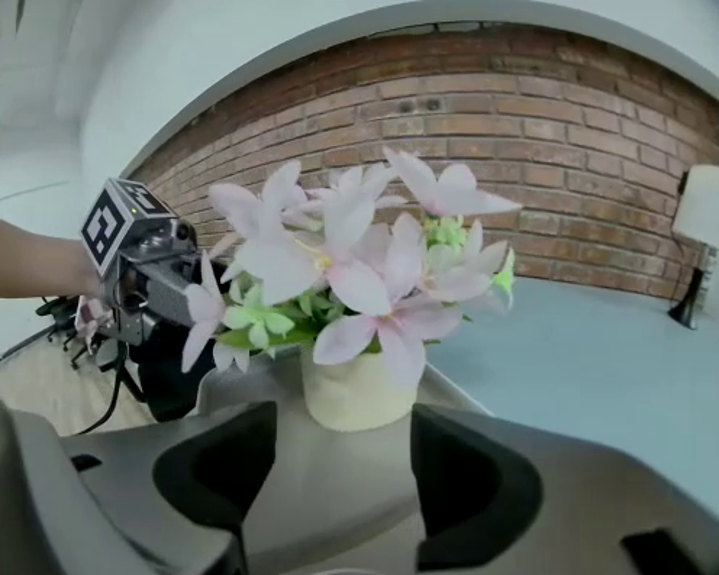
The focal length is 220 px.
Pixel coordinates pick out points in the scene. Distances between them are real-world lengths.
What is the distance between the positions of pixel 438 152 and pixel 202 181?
97.3 centimetres

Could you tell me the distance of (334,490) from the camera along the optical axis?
12.2cm

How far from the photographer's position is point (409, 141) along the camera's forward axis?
501 millimetres

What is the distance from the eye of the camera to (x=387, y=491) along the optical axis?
0.120 meters

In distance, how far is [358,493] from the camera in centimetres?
12.0

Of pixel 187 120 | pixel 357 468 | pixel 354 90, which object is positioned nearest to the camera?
pixel 357 468

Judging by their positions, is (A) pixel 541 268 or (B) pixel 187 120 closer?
(A) pixel 541 268

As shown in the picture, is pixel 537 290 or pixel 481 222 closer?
pixel 537 290

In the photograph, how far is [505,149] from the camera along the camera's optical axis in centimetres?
42.8

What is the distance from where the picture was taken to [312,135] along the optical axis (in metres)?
0.577

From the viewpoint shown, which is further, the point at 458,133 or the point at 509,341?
the point at 458,133

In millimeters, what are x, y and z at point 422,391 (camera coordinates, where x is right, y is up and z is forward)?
(66, -108, 210)

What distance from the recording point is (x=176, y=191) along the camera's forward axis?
898mm

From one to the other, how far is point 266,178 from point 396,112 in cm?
47.7

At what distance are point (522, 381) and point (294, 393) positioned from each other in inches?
10.39

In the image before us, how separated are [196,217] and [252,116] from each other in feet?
1.908

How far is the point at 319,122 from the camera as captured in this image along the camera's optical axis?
21.78 inches

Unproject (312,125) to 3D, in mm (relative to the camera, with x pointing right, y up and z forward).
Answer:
(-136, 491, 564)

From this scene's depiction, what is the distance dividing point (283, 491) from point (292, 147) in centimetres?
79.3

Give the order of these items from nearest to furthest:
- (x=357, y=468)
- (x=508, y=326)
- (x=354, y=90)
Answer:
(x=357, y=468) < (x=508, y=326) < (x=354, y=90)

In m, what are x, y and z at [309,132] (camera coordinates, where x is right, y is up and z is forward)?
(-0.146, 0.473, 0.576)

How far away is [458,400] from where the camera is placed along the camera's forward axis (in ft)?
0.591

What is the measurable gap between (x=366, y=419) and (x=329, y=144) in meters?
0.673
